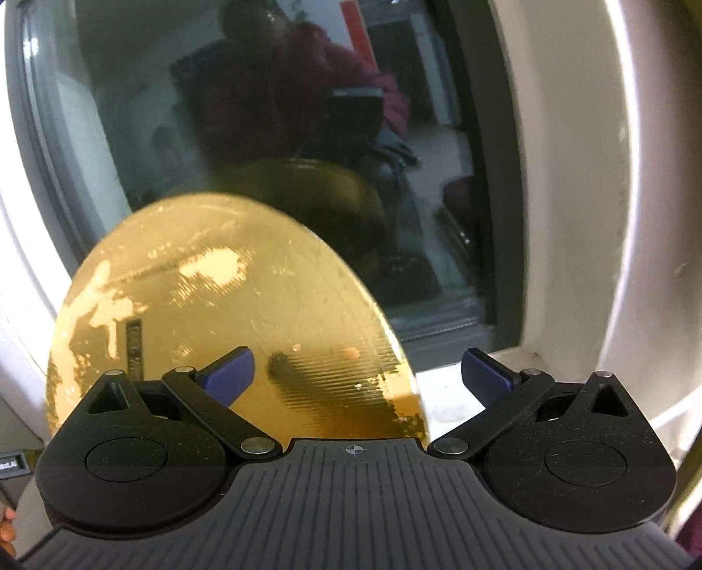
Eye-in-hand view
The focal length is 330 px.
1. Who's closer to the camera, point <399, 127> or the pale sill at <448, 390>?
point <399, 127>
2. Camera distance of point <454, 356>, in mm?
328
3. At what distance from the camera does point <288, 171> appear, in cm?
24.8
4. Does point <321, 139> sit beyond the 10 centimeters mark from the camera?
yes
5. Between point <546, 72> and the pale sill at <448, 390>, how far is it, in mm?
300
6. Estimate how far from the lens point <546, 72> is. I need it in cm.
15.9
